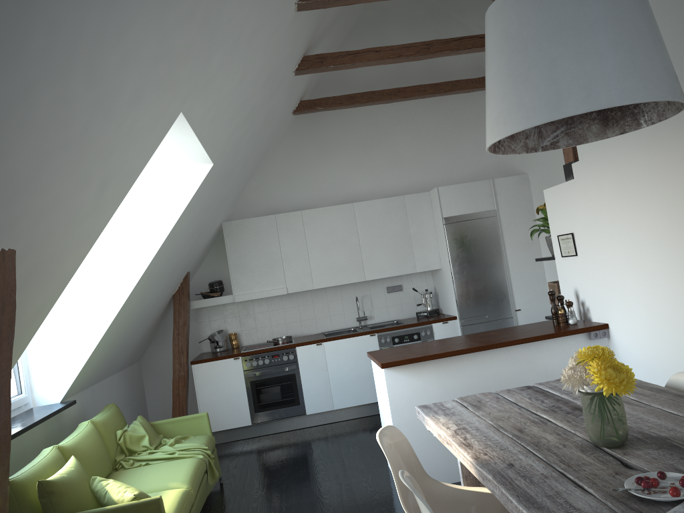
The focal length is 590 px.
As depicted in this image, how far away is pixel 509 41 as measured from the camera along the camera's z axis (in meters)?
2.07

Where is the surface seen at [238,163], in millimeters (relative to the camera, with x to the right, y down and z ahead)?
(-974, -879, 5590)

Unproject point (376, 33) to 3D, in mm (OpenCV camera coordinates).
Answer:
(428, -2774, 7375)

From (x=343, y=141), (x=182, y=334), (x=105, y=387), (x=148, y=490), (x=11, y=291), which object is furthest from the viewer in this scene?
(x=343, y=141)

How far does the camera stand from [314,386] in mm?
6362

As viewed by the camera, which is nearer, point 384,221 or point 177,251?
point 177,251

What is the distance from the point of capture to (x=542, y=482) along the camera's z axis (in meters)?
1.95

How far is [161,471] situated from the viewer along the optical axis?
13.1ft

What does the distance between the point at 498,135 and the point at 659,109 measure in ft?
2.23

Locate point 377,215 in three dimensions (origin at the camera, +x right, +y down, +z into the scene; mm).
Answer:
(403, -472, 6800)

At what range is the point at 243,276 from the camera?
6628mm

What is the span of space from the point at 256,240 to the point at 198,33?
395cm

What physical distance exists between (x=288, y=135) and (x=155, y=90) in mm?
4539

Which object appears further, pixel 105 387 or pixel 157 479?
pixel 105 387

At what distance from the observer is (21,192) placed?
2129 mm

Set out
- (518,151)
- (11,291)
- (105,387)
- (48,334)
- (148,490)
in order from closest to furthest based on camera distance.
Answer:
(11,291) < (518,151) < (148,490) < (48,334) < (105,387)

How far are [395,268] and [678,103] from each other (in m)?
4.76

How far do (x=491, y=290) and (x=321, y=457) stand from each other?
8.76 ft

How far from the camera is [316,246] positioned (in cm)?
672

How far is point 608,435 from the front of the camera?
2.14 meters

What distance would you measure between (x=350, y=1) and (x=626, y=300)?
2.83 m

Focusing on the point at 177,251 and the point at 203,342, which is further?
the point at 203,342

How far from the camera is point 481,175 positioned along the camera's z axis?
742 cm
